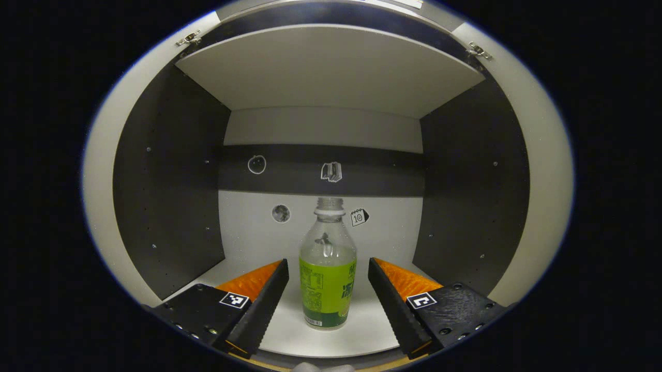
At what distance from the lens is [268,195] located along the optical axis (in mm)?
303

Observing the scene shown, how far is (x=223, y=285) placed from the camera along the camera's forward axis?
8.2cm

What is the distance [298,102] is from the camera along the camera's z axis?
0.298 metres

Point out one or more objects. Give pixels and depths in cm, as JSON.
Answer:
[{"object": "bottle", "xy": [327, 271], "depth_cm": 12.7}, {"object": "shelf", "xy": [331, 67], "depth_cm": 18.7}]

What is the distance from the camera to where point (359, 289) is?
0.265 metres

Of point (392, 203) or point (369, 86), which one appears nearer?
point (369, 86)

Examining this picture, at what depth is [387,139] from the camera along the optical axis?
320 mm

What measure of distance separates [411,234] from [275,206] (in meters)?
0.298

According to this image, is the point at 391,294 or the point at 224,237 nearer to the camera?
the point at 391,294

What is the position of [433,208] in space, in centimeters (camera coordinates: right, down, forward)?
(21.3, 4.9, 29.3)

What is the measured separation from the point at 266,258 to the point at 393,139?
393 mm

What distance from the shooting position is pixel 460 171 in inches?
8.55

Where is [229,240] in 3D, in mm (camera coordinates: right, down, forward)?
(-221, 131, 300)

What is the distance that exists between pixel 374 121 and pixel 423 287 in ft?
1.112

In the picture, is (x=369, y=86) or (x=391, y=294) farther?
(x=369, y=86)

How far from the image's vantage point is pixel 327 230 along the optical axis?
0.482 feet

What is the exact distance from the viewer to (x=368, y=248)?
31.8cm

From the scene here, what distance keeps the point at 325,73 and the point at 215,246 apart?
0.433 m
